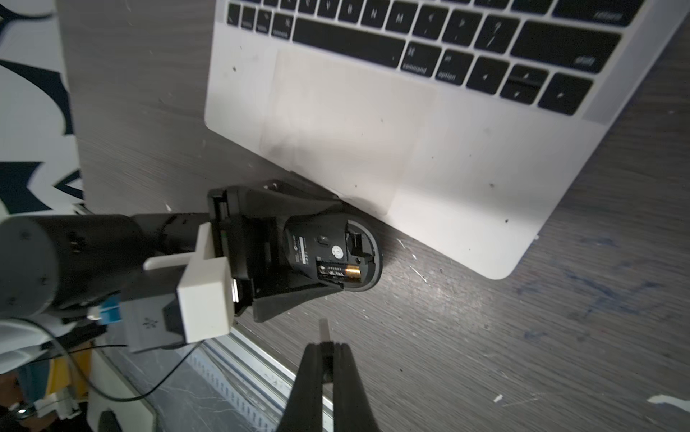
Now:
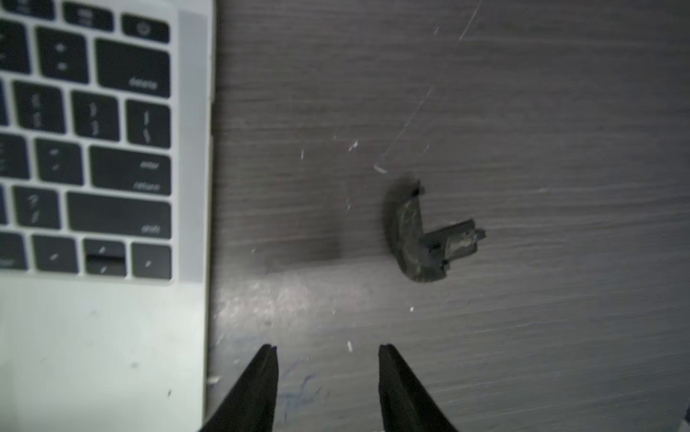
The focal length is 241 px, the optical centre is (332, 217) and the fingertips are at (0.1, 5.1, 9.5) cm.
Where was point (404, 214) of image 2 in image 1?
out of view
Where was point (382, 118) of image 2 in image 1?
out of view
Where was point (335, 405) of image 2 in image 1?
[667, 335]
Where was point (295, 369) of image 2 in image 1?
[637, 267]
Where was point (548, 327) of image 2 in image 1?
out of view
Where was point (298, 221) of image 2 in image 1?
out of view
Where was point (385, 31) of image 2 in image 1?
out of view
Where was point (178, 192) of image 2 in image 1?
[639, 24]
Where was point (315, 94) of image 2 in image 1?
out of view
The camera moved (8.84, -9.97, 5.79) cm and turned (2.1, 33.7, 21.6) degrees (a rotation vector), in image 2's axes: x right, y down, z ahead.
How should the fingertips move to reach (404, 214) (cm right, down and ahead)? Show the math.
Match in image 1: out of view, so can't triangulate
Estimated depth: about 12.9 cm
Right of the camera = (x - centre x) * depth / focal length = (404 - 332) * 12.9 / 241 = 3.9 cm
Down from the camera = (y - centre y) * depth / focal length = (214 - 217) * 12.9 / 241 = -0.2 cm
From the fingertips = (right, down, depth) - fingertips = (3.9, -0.2, 12.9) - (0.1, 5.1, 9.5) = (3.8, -5.3, 3.4) cm
If I closed now, would that point be between the fingertips? no
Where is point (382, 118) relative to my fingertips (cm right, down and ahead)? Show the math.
Match in image 1: out of view, so can't triangulate
Estimated depth: about 11.9 cm
Right of the camera: about 2.5 cm
Down from the camera: about -4.6 cm
From the fingertips = (right, down, depth) - fingertips = (2.5, -4.6, 11.9) - (0.1, 5.1, 9.5) = (2.4, -9.7, 2.4) cm
If I closed now, would that point be between the fingertips? no
